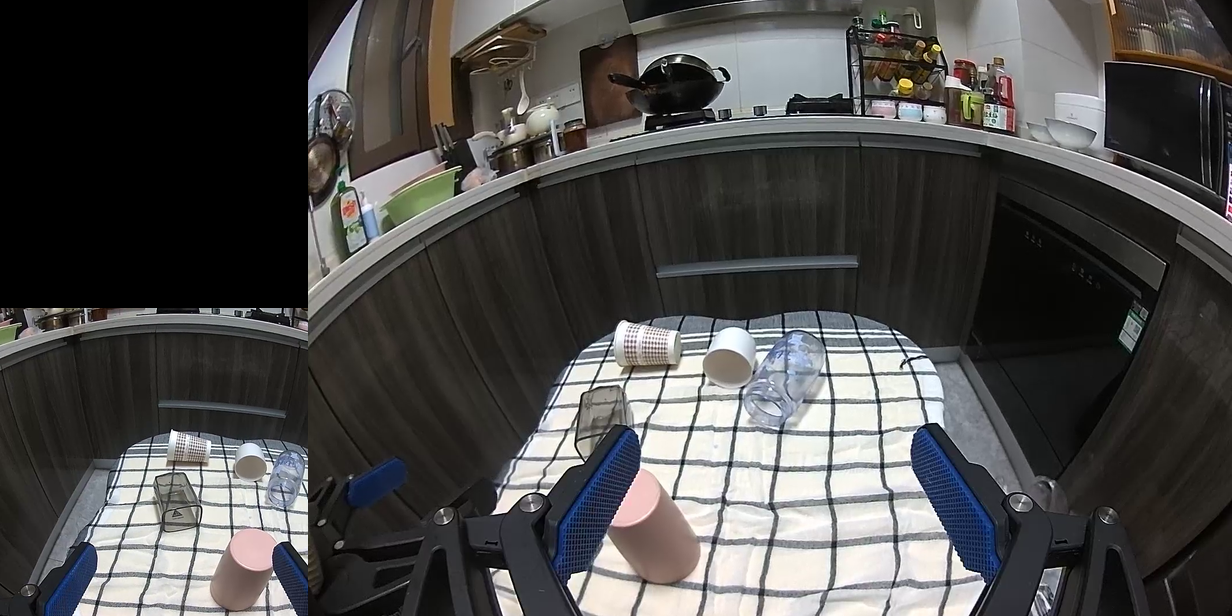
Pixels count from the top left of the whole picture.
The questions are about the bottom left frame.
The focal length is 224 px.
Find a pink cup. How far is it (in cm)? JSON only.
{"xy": [240, 570], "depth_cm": 21.3}
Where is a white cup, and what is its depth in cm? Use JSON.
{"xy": [250, 462], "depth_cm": 44.6}
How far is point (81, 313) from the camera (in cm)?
95.5
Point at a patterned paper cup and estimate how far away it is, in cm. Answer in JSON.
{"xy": [187, 450], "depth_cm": 48.3}
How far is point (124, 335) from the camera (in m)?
0.750
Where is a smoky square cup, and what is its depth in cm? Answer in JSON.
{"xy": [177, 502], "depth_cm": 34.9}
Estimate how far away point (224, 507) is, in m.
0.418
